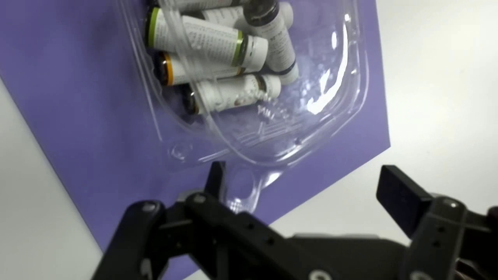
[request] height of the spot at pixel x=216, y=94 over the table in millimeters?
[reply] 27 mm.
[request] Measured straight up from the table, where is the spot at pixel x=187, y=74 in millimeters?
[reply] 28 mm.
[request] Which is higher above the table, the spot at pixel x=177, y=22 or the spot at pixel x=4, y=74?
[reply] The spot at pixel x=177, y=22.
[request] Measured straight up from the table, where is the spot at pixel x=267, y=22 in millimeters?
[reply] 55 mm.
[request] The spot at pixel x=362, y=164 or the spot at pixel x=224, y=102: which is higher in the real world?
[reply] The spot at pixel x=224, y=102.
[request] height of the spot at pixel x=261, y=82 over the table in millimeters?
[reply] 25 mm.
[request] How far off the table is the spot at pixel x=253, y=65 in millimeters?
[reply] 50 mm.
